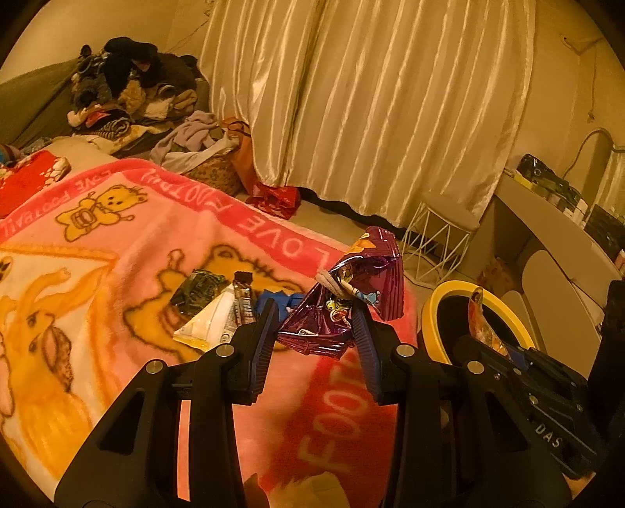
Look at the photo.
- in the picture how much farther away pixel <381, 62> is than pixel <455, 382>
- approx. 93 centimeters
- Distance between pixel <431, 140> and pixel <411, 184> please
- approx. 29 centimeters
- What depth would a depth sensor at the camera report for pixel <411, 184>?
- approx. 128 centimeters
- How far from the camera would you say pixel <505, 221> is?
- approx. 113 centimeters
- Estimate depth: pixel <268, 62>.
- approx. 109 centimeters
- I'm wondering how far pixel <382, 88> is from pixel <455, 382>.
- approx. 139 centimeters
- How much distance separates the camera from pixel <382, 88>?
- approx. 106 centimeters
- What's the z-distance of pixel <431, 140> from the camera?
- approx. 111 centimeters
